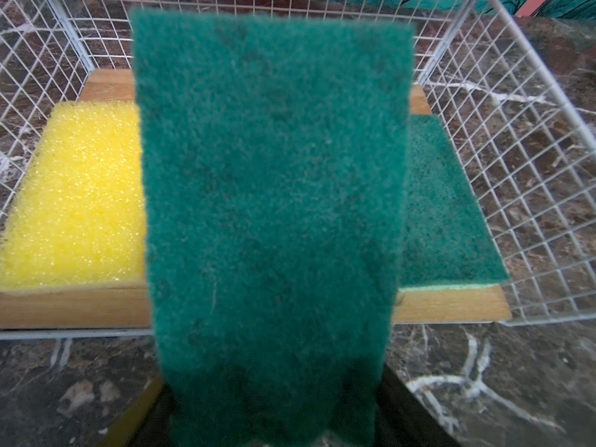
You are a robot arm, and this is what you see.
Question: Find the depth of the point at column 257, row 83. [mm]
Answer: 55 mm, roughly.

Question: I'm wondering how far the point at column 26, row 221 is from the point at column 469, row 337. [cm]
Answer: About 25.9 cm.

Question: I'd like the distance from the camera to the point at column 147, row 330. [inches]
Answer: Somewhere near 5.2 in.

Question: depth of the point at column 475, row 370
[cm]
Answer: It's 16.0 cm away.

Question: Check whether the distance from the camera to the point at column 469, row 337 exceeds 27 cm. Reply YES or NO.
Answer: NO

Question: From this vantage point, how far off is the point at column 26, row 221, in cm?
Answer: The depth is 11.7 cm.

